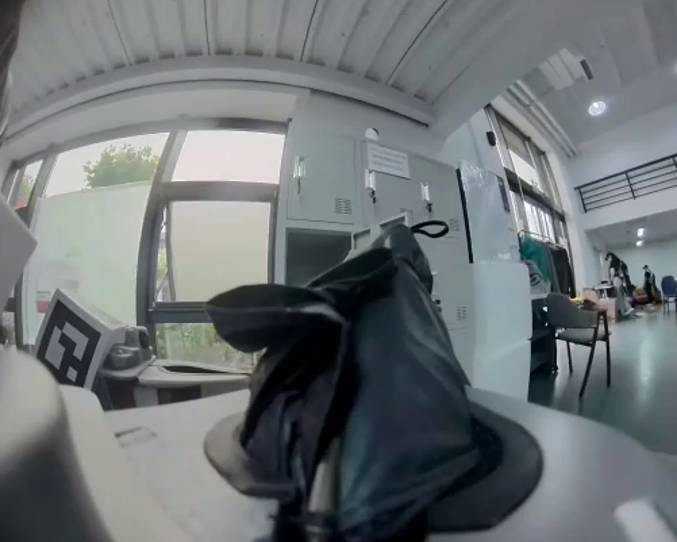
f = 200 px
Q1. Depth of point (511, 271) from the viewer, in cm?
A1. It's 93.6 cm away.

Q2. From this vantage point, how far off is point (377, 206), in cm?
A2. About 80.9 cm from the camera.

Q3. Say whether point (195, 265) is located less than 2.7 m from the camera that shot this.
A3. yes

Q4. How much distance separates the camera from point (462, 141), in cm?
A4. The camera is 172.8 cm from point (462, 141).

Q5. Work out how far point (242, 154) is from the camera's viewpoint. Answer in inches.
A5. It's about 57.2 in away.

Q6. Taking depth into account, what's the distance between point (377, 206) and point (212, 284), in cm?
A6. About 119.0 cm.

